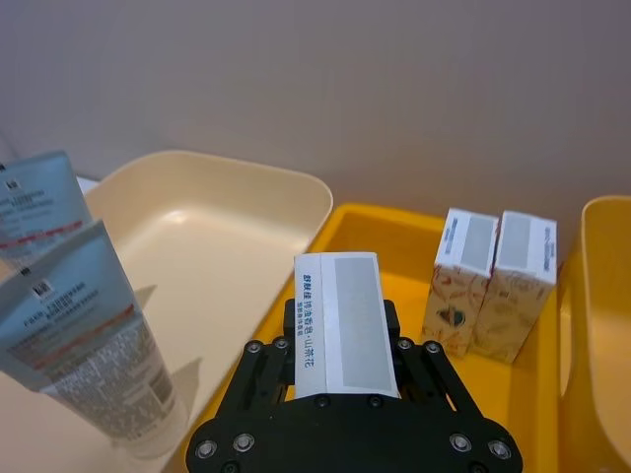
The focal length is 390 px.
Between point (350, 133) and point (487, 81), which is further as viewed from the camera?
point (350, 133)

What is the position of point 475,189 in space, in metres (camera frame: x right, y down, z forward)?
(0.131, -0.039, 0.319)

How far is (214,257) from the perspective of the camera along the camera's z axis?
1.371 feet

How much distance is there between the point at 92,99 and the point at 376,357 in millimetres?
475

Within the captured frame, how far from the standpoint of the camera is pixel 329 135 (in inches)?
13.62

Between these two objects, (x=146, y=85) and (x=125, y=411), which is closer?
(x=125, y=411)

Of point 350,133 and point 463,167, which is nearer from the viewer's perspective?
point 463,167

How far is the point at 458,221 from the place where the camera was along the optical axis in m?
0.279

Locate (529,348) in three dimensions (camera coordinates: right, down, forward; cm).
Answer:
(14.3, 7.5, 25.8)

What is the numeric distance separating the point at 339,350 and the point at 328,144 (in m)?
0.248

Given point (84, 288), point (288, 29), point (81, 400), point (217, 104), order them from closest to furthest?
1. point (84, 288)
2. point (81, 400)
3. point (288, 29)
4. point (217, 104)

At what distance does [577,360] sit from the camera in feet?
0.638

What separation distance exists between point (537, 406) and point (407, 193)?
0.196 m

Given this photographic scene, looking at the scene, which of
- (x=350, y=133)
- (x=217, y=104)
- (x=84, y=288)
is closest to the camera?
(x=84, y=288)

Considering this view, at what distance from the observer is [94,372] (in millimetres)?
212

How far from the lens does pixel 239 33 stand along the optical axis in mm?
320

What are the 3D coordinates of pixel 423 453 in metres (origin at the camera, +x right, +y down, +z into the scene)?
(0.029, 0.060, 0.107)

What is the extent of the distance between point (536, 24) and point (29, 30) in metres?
0.499

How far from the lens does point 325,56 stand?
0.301 meters

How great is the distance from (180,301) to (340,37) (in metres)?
0.275

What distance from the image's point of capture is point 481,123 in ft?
0.930

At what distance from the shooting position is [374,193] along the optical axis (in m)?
0.366

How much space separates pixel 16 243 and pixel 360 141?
27.0 cm
